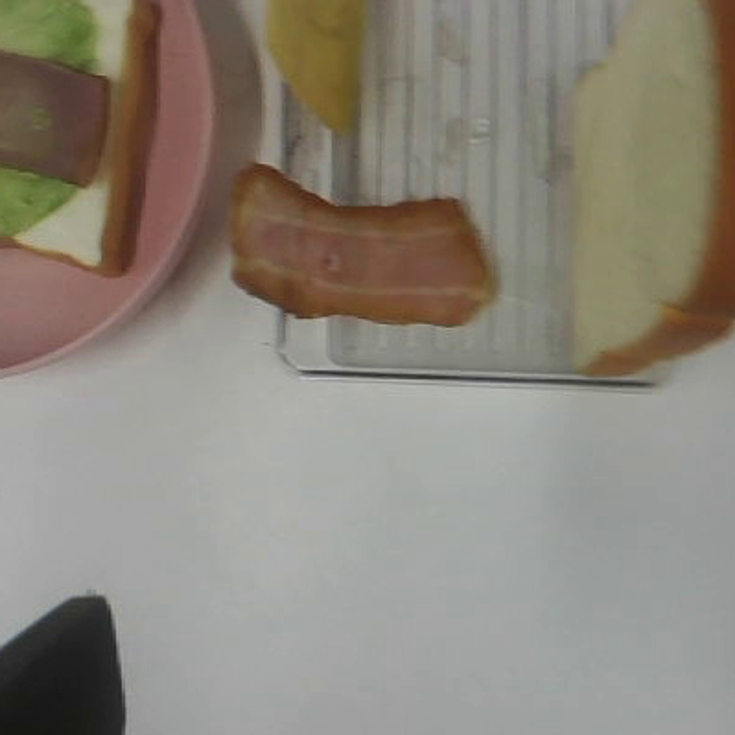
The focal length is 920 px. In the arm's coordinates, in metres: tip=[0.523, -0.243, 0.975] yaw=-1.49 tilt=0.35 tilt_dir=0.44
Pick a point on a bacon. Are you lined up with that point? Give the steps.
Bacon: at (363, 268)
Going straight down, the gripper lands at: (479, 468)
Error right in the image ~ -0.044 m
Error up in the image ~ 0.076 m
Image right, in the arm's axes = (cos(yaw), sin(yaw)) = (cos(-1.49), sin(-1.49)) = (0.081, -0.997)
Image up, in the arm's axes = (-sin(yaw), cos(yaw)) = (0.997, 0.081)
Move = error right * image right + error up * image up = -0.044 * (0.081, -0.997) + 0.076 * (0.997, 0.081) = (0.072, 0.050) m
Goal = tip + move = (0.523, -0.243) + (0.072, 0.050) = (0.595, -0.193) m
Distance to move = sqrt(0.072**2 + 0.050**2) = 0.088 m
Lined up (within 0.02 m)? 0.088 >= 0.02, so no
